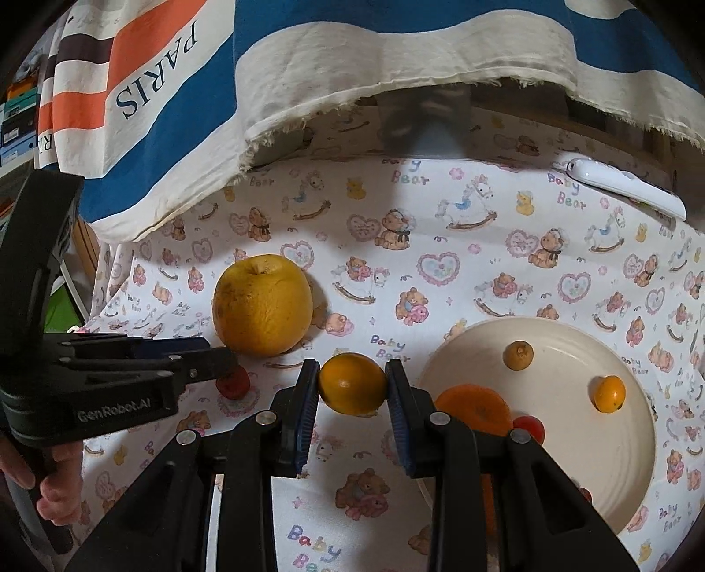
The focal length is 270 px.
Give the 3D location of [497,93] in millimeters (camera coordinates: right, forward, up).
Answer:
(185, 235, 260)

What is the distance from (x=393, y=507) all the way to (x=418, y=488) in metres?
0.019

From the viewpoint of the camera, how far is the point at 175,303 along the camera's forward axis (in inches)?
12.37

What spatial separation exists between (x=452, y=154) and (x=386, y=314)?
15.2cm

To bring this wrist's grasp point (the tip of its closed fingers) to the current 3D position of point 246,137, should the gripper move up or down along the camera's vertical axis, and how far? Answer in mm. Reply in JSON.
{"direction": "up", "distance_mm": 109}

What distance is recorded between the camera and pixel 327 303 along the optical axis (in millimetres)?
263

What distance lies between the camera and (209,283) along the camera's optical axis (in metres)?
0.300

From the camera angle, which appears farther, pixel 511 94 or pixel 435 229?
pixel 511 94

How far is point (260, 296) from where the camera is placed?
7.44 inches

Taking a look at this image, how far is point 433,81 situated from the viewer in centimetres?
12.8

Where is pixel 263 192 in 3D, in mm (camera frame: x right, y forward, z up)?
(-81, 225, 95)

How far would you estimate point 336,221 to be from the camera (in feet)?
0.731

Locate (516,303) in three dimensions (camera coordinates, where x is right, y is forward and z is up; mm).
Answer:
(147, 211, -6)

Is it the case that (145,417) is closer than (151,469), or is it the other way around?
(151,469)

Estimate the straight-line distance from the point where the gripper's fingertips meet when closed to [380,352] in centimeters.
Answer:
9.5

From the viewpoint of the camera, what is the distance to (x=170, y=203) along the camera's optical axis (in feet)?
0.611

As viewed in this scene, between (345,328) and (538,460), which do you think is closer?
(538,460)

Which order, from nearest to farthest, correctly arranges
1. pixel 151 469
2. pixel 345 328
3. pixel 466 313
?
pixel 151 469
pixel 466 313
pixel 345 328

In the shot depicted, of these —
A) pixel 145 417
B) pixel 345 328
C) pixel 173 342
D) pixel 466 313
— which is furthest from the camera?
pixel 345 328

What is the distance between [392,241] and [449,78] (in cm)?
13.8

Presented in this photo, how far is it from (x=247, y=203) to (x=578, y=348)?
32.8 cm

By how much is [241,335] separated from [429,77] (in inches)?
8.91

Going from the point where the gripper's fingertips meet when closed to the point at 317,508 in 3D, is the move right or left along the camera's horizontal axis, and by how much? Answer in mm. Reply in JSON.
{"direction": "left", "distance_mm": 21}

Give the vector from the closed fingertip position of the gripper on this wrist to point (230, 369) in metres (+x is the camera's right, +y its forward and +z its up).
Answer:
(-0.079, 0.028, -0.010)

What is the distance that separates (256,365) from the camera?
0.217m

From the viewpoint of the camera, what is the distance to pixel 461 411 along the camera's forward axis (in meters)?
0.120

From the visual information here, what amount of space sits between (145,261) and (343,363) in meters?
0.383
